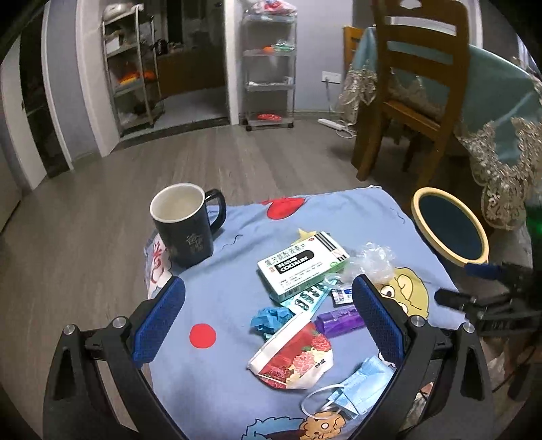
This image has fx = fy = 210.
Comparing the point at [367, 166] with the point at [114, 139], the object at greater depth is the point at [114, 139].
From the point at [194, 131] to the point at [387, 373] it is 1.64 m.
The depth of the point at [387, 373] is 0.16 m.
